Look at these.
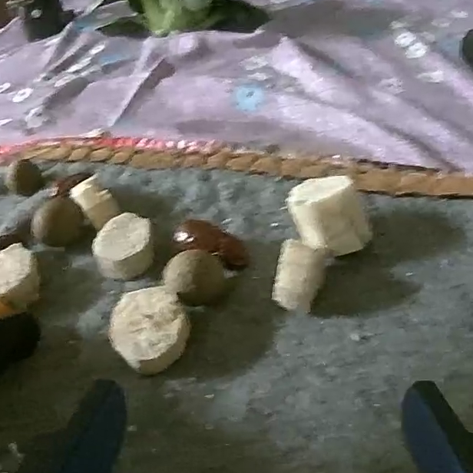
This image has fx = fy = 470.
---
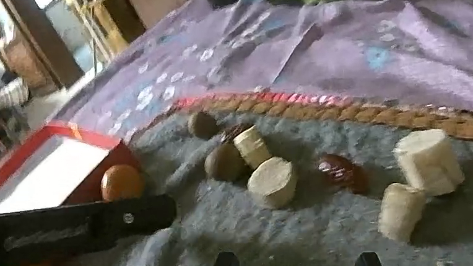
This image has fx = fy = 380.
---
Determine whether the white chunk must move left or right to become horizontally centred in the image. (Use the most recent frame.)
left
